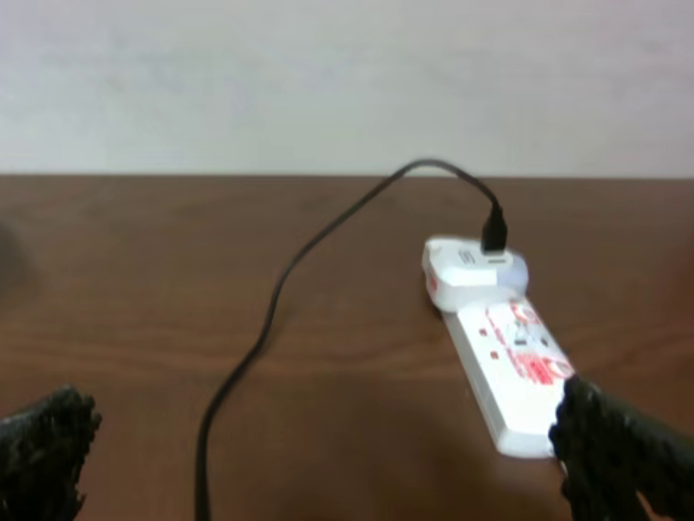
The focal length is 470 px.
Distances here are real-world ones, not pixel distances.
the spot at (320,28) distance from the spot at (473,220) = 27.2 cm
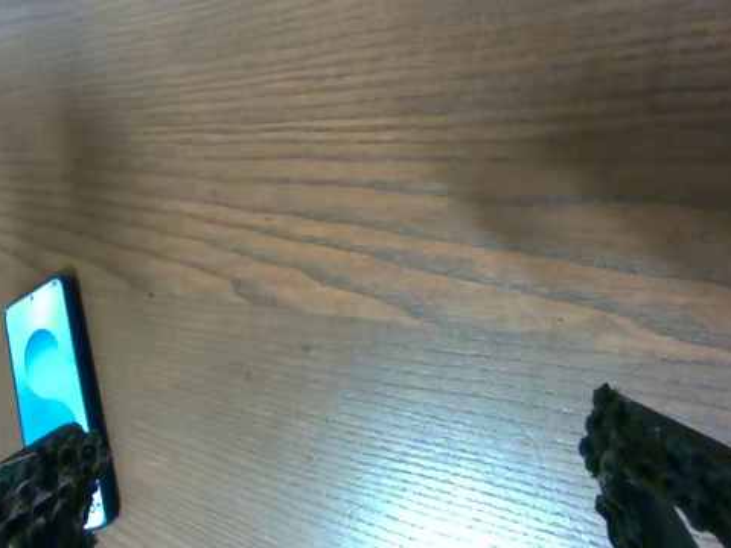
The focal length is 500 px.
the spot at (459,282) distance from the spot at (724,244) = 8.7 cm
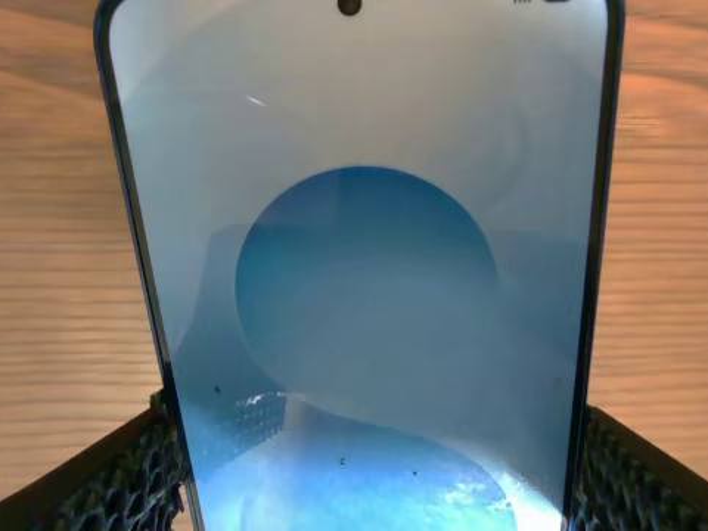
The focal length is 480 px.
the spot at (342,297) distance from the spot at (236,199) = 2.2 cm
